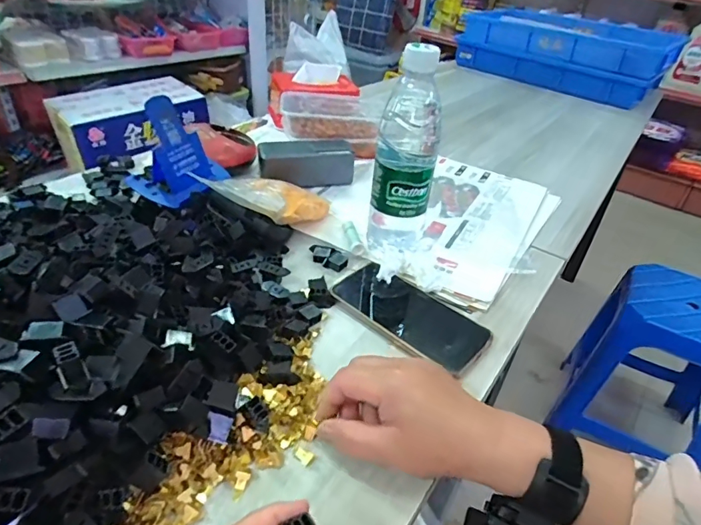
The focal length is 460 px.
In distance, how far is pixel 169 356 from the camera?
1.087 feet

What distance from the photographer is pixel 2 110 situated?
1743 millimetres

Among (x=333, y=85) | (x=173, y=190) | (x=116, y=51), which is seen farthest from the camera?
(x=116, y=51)

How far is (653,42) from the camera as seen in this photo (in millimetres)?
1065

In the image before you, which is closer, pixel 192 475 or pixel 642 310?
pixel 192 475

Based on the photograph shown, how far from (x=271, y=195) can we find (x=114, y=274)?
171mm

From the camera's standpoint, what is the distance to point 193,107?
160.0cm

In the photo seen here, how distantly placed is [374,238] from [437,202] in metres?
0.155

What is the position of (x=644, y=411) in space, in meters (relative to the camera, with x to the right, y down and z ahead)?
(0.855, 0.433, 1.310)

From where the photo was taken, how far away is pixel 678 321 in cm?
92.3

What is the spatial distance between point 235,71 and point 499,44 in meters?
1.288

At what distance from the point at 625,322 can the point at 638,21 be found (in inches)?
80.05

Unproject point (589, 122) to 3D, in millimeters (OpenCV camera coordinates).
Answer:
(602, -352, 1142)

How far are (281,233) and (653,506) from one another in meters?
0.417

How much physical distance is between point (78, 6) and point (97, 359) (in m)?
2.045

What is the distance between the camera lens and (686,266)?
204.5cm

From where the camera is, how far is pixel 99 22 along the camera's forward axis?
185.7 cm

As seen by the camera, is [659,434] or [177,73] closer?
[659,434]

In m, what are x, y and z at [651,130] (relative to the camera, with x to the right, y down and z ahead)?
(1.473, -0.647, 2.202)

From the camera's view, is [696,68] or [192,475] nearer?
[192,475]

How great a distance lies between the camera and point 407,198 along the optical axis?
47.8cm

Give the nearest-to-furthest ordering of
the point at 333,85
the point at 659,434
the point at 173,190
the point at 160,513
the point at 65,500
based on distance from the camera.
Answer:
the point at 65,500, the point at 160,513, the point at 173,190, the point at 333,85, the point at 659,434

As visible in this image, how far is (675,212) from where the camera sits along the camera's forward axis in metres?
2.168
